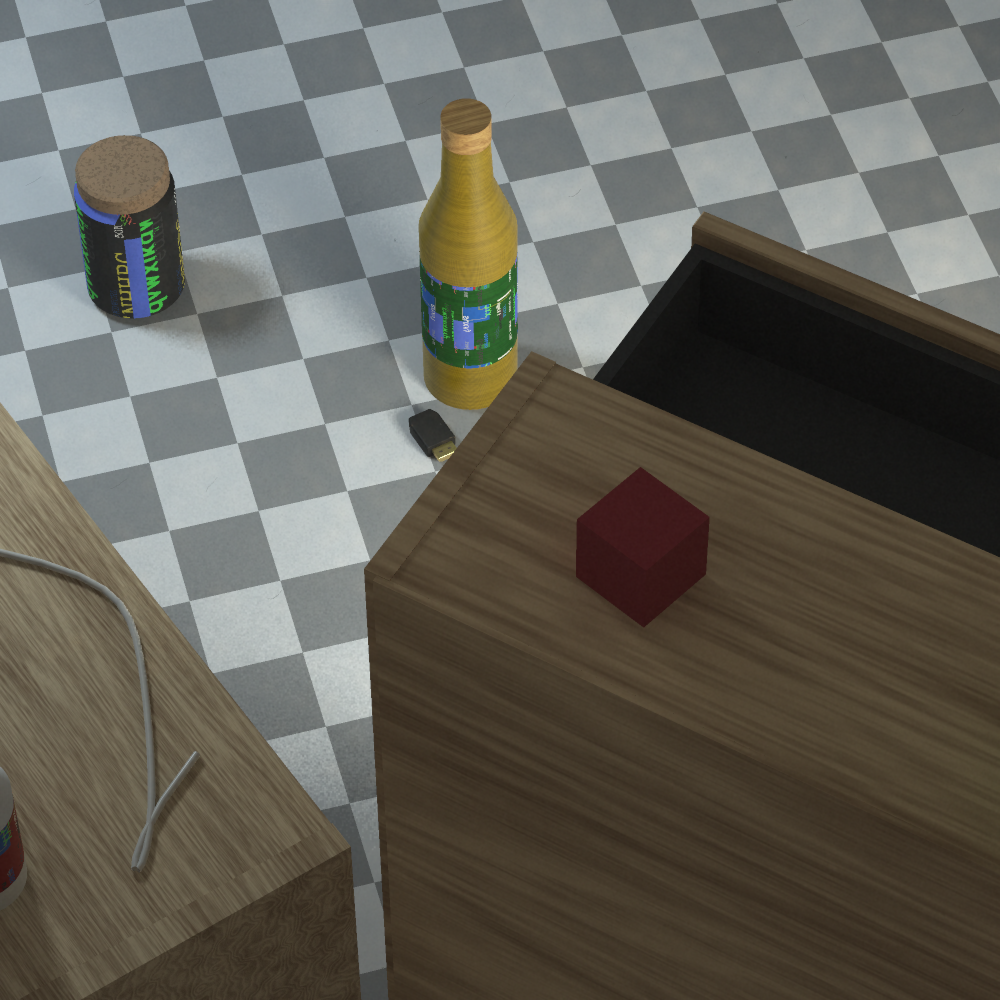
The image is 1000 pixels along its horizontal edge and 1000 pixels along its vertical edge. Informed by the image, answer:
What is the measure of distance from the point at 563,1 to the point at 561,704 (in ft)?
3.24

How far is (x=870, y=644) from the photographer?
1.63 metres

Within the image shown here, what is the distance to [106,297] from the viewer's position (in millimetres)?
2322

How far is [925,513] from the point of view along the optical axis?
1778 mm

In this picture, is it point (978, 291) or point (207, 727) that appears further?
point (978, 291)

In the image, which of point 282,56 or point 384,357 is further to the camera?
point 282,56

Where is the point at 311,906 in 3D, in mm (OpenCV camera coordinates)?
(-96, 208, 1851)

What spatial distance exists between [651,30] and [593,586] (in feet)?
3.07

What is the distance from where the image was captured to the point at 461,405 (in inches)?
90.03

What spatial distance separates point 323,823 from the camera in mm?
1844

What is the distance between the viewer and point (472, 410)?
2.29 m

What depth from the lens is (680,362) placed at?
1840mm

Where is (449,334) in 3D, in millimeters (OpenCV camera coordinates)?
(-31, -102, 2237)

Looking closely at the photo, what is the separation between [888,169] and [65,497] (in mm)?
699

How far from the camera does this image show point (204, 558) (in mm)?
2216

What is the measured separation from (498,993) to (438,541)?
31.3 cm

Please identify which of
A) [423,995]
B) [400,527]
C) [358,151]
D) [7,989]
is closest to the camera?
[400,527]
